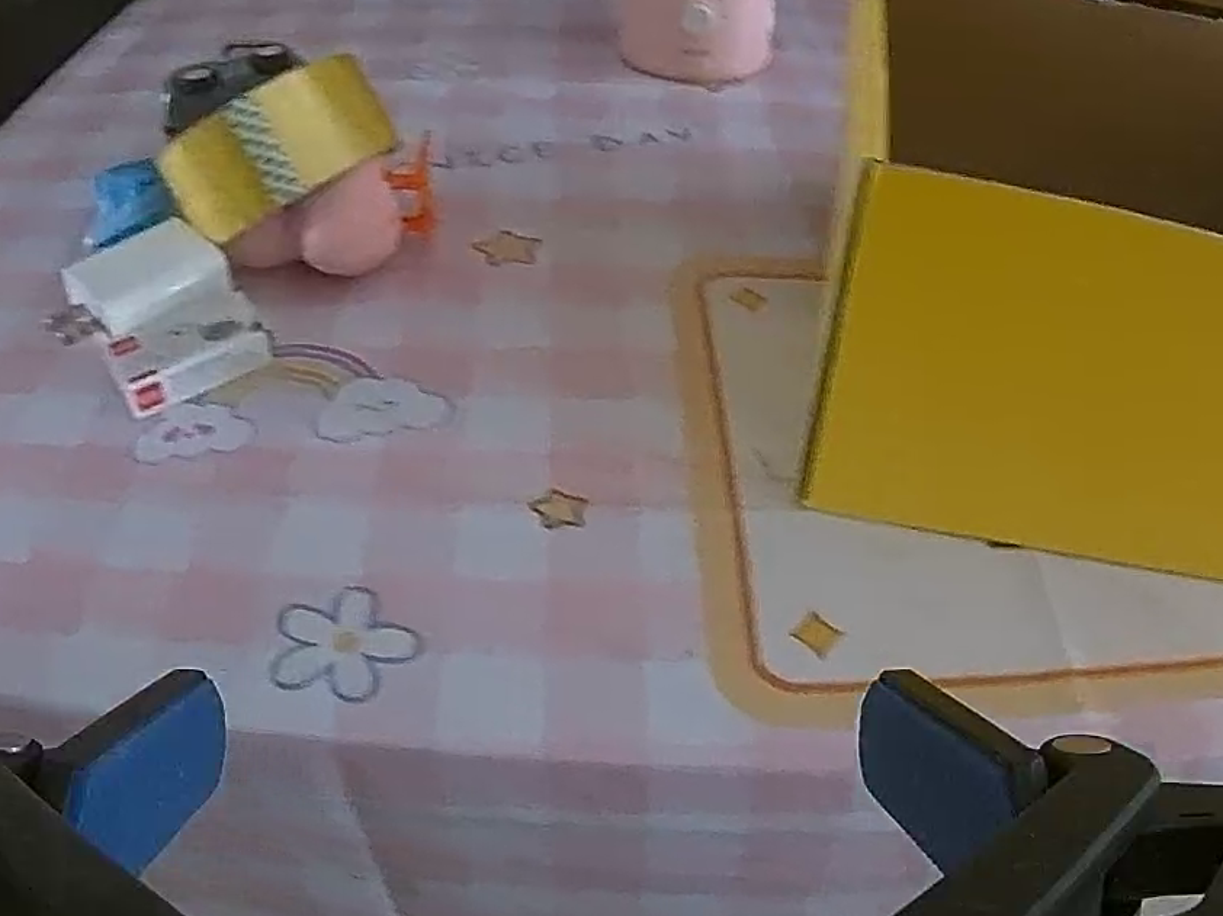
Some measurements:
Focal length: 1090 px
Image-space vertical direction of the gold tape roll at (304, 127) relative to the yellow cardboard box at (1168, 291): up or down?
Up.

Looking from the pink-and-white checked cloth at (426, 552) in the image, is the yellow cardboard box at (1168, 291) up or down?
Up.

Which way, right or left, should the yellow cardboard box at (1168, 291) be shifted to be centred horizontally in the image?
Left.

Someone wants to drag the yellow cardboard box at (1168, 291) to the gold tape roll at (304, 127). Do they drag it right or left in the picture?
Left.

left or right: which way should the pink-and-white checked cloth at (426, 552) move to be centred horizontally in the shot?
Right.

which direction in depth does the yellow cardboard box at (1168, 291) travel to get to the gold tape roll at (304, 127): farther from the camera or closer to it?
Farther.

